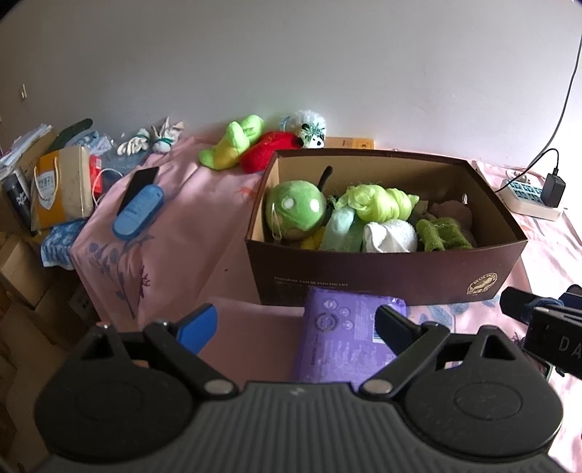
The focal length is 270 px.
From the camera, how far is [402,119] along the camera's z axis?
60.5 cm

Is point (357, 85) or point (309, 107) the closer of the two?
point (357, 85)

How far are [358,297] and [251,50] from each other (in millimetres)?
640

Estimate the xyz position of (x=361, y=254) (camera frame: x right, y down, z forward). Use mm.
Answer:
(54, 11, 237)

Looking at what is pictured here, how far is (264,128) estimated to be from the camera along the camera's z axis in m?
0.698

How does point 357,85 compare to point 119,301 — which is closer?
point 119,301

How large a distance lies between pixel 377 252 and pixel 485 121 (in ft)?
2.013

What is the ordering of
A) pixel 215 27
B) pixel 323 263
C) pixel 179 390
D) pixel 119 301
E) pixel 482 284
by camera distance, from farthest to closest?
pixel 215 27 → pixel 119 301 → pixel 482 284 → pixel 323 263 → pixel 179 390

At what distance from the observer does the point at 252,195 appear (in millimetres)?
540

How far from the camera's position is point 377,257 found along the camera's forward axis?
0.780ft

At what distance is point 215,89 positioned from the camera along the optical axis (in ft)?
2.098

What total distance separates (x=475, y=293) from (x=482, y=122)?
52.5 centimetres

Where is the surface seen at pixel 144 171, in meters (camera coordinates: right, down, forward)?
(-0.403, -0.184, 0.602)

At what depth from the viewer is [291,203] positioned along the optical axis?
0.317 m

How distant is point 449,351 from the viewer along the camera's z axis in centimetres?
8.6

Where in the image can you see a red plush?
(270, 152)

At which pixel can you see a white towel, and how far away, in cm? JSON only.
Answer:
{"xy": [390, 236], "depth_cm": 28.3}

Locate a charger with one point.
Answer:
(553,190)

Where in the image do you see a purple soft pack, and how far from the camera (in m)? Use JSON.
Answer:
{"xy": [345, 338], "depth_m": 0.225}

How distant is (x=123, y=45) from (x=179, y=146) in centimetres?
42.7

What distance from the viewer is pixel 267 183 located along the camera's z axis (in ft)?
1.189

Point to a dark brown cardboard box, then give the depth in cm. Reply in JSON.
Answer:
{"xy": [381, 279], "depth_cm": 26.3}

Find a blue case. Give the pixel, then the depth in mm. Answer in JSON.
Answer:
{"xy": [138, 210], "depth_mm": 471}
